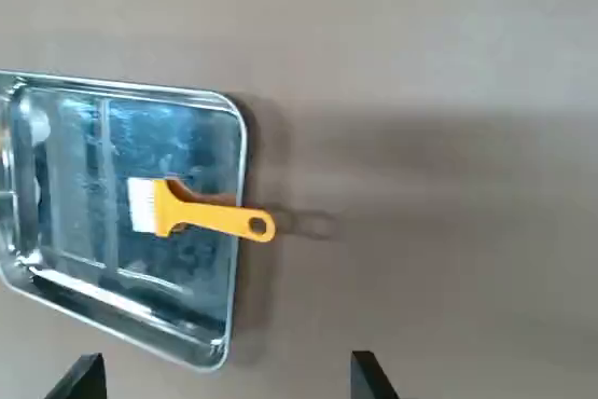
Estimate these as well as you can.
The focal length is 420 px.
Along the tool's pointing axis, how far past the tip is the metal tray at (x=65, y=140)?
(1) 142mm
(2) 217mm
(3) 331mm
Answer:
(2)
does the gripper need to shift right to line up with the metal tray
(1) Yes
(2) No
Answer:
(2)
quick one: wrist camera frame, up or down for the fingers to point at the metal tray
(1) down
(2) up
Answer:
(2)
